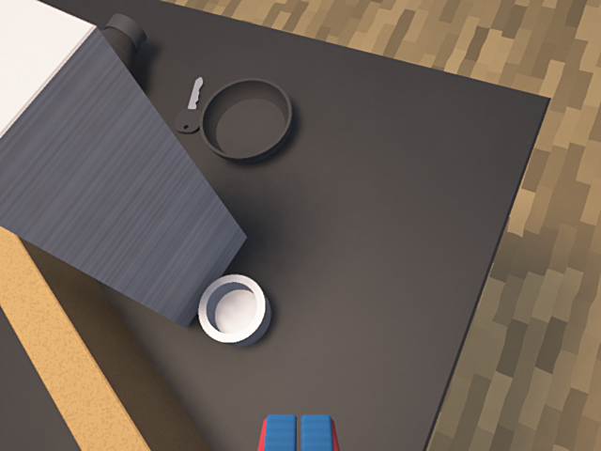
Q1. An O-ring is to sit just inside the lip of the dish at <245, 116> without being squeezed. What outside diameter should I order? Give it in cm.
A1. 6.5 cm.

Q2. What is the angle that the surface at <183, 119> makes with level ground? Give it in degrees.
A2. 0 degrees.

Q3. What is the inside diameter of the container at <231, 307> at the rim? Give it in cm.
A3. 3.3 cm.

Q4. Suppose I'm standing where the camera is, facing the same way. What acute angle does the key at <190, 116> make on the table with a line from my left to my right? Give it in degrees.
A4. 81 degrees.

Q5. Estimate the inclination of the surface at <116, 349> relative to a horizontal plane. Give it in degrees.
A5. 90 degrees.

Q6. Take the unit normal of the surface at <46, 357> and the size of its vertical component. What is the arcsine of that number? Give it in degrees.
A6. 90 degrees.

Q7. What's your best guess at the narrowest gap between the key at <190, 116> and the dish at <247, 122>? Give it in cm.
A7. 0.9 cm.

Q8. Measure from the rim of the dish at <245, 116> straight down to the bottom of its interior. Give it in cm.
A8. 1.5 cm.

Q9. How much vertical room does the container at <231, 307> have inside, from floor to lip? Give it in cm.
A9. 1.6 cm.

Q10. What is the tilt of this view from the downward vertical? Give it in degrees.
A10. 25 degrees.

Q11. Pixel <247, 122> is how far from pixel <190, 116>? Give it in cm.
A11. 4.8 cm.

